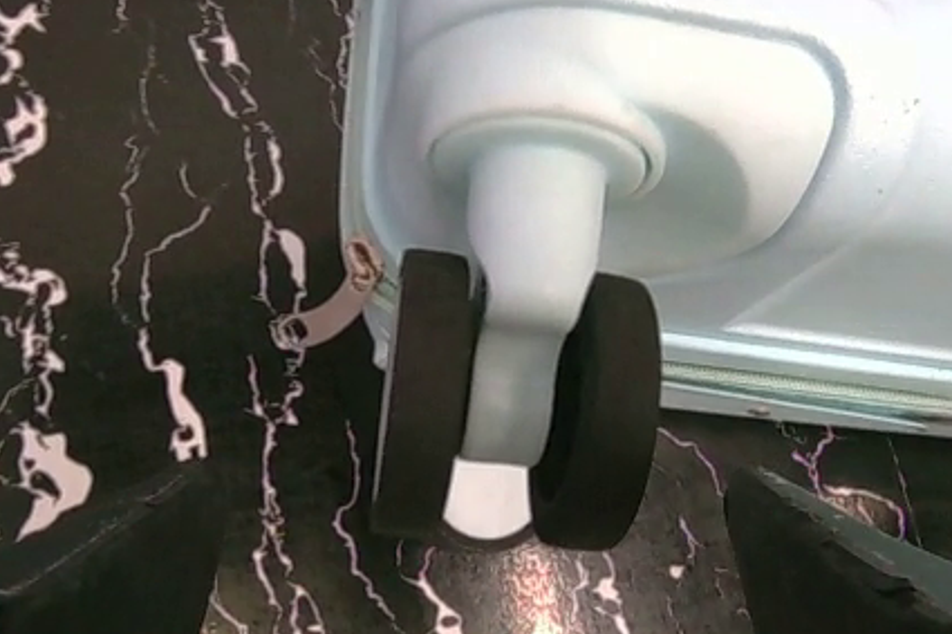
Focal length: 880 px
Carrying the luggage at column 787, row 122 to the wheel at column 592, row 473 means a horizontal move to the left in the frame.
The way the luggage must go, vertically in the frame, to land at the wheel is down.
